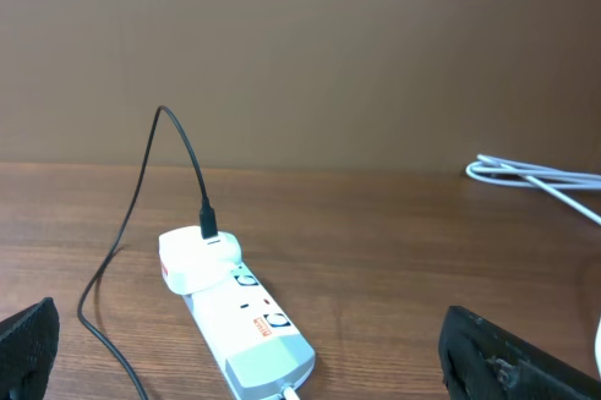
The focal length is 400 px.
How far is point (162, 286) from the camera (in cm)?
38.4
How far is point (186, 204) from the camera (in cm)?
53.2
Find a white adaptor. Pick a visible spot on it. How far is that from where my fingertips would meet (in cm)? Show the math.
Where the fingertips would meet: at (248, 324), depth ~ 9.5 cm
White adaptor: at (262, 351), depth ~ 28.5 cm
Forward = object depth - fingertip depth = 28.5 - 9.5 = 19.0 cm
Right of the fingertips ~ 1.0 cm
Down from the fingertips ~ 9.0 cm
Straight-line distance = sqrt(forward**2 + right**2 + down**2) = sqrt(19.0**2 + 1.0**2 + 9.0**2) = 21.0 cm
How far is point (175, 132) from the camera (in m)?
0.63
